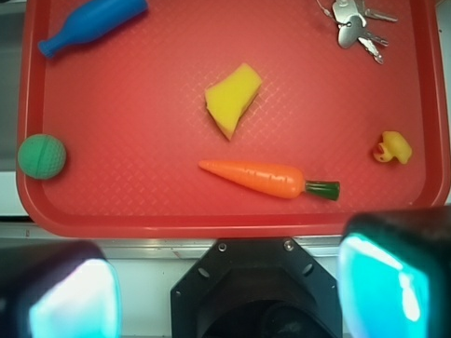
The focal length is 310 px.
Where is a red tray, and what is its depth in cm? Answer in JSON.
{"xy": [120, 97], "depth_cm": 29.8}
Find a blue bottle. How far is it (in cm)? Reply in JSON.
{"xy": [122, 1], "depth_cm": 28.0}
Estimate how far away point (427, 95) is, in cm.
30.2
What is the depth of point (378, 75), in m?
0.31
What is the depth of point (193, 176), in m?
0.29
